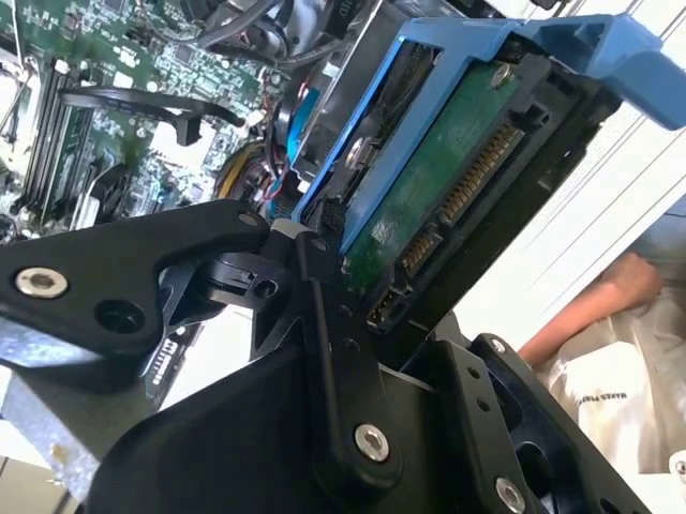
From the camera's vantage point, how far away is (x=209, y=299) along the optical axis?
4.06 inches

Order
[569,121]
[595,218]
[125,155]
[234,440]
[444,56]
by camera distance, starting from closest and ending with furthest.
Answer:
[234,440] < [569,121] < [444,56] < [125,155] < [595,218]

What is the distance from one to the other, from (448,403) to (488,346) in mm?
32

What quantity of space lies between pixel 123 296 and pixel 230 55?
0.167m

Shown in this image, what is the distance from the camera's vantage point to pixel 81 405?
61 mm

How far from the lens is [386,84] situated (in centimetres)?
16.4

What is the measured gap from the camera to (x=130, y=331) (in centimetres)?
6.9

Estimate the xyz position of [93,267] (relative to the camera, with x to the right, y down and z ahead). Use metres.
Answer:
(-0.042, 0.002, 0.071)

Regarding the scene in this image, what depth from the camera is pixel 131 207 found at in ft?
1.311

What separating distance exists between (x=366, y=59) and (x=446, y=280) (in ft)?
0.539

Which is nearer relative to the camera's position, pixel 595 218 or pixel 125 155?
pixel 125 155

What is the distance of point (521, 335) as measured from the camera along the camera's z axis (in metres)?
0.514

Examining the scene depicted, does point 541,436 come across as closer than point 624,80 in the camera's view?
No

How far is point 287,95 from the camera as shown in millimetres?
260

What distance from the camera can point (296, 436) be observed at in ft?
0.221

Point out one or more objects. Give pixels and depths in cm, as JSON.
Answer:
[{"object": "disk", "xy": [444, 182], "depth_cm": 10.0}]

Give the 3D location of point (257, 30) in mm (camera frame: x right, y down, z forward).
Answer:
(-65, -176, 328)

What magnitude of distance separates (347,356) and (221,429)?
0.085 ft
